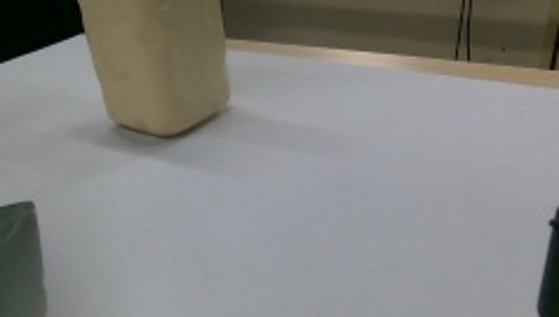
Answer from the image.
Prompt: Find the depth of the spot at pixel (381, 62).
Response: Around 21.5 in.

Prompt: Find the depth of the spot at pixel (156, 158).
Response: Around 13.8 in.

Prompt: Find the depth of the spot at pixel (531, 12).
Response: Around 54.2 in.

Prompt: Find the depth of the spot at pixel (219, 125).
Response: Around 15.3 in.

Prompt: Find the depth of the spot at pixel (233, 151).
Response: Around 13.8 in.

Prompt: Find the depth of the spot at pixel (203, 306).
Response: Around 8.7 in.

